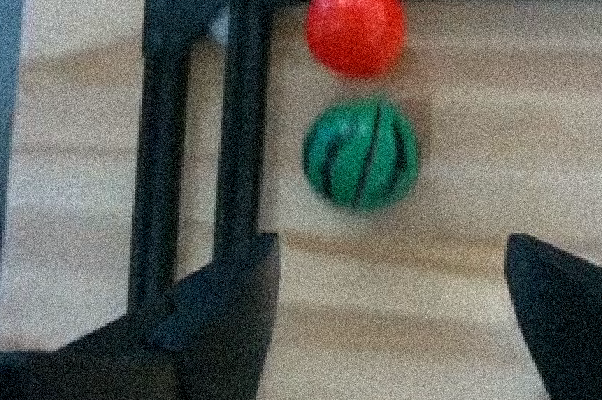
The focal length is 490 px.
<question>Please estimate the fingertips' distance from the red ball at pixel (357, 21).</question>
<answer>6.8 inches</answer>
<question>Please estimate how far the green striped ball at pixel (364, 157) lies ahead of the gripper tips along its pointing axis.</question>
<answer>5.0 inches</answer>
